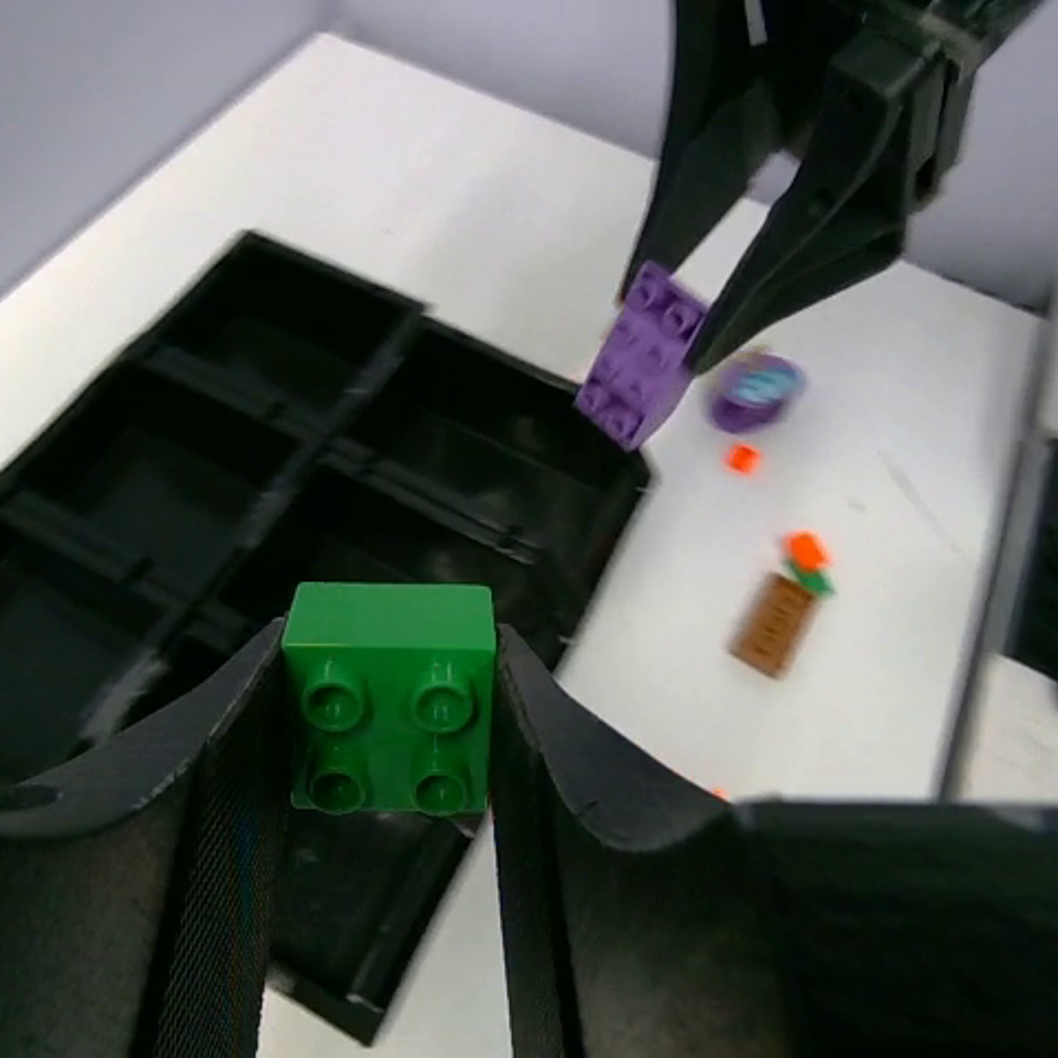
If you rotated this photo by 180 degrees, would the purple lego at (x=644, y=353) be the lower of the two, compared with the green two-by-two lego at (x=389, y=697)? yes
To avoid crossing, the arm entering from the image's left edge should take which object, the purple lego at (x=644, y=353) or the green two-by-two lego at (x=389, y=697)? the green two-by-two lego
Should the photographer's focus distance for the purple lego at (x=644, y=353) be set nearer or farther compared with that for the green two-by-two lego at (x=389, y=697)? farther
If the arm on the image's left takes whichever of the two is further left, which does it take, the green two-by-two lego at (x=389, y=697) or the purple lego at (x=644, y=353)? the green two-by-two lego
